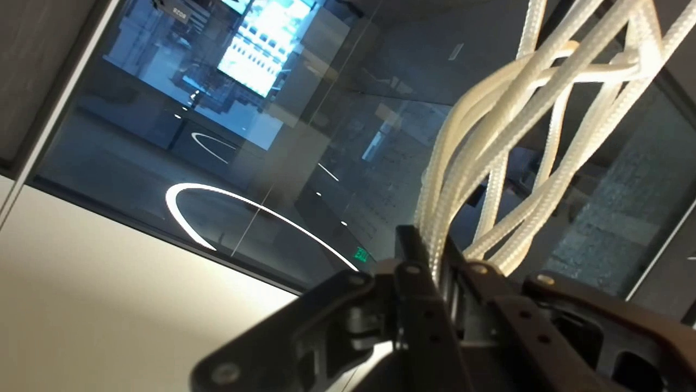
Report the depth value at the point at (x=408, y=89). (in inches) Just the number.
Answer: 119.3
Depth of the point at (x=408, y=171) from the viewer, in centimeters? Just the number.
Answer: 291.8
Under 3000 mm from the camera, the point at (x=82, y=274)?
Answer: Yes.
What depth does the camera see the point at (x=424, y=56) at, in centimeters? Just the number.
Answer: 294.6
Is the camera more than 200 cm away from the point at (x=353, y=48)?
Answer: Yes.
